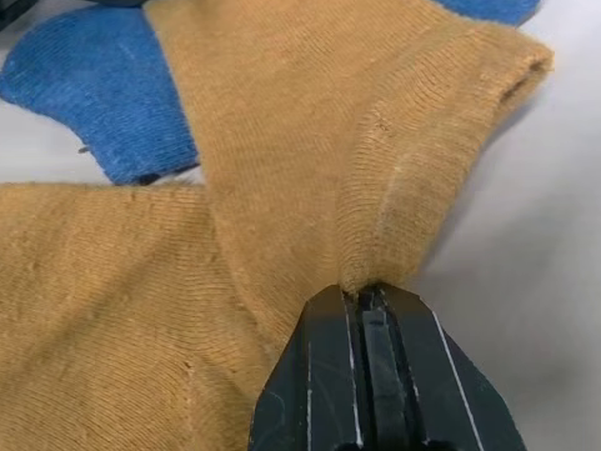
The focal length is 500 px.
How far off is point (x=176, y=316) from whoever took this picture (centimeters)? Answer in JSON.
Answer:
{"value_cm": 10.9}
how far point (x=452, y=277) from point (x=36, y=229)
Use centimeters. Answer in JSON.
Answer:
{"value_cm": 10.4}
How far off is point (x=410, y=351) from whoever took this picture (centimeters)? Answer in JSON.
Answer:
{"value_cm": 6.6}
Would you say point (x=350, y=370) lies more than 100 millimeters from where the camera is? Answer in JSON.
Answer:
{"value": false}
